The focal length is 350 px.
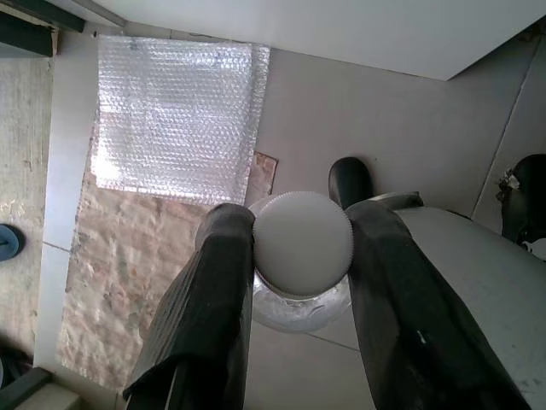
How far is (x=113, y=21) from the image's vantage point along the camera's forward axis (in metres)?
0.61

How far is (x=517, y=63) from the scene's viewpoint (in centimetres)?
53.3

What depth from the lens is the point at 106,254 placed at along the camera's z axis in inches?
29.71

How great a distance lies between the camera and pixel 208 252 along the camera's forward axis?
75 millimetres

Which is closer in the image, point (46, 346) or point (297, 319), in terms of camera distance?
point (297, 319)

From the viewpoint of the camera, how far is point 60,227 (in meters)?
0.77

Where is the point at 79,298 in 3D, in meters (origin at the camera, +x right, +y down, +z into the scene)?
(-0.454, 0.218, 0.791)

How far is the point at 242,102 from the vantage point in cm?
61.7

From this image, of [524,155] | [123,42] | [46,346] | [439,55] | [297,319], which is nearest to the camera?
[297,319]

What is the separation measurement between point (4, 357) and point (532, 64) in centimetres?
132.3

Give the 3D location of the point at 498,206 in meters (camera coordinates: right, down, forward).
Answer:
(0.367, 0.004, 0.570)

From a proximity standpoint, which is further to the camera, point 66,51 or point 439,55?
point 66,51

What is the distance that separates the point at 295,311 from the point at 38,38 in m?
0.78

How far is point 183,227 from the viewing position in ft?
2.27

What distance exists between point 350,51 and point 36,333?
3.116 ft

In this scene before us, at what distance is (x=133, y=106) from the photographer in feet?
2.16

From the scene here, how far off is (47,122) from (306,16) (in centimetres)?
67.0

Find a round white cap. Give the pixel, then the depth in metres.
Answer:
(303, 243), 0.087 metres
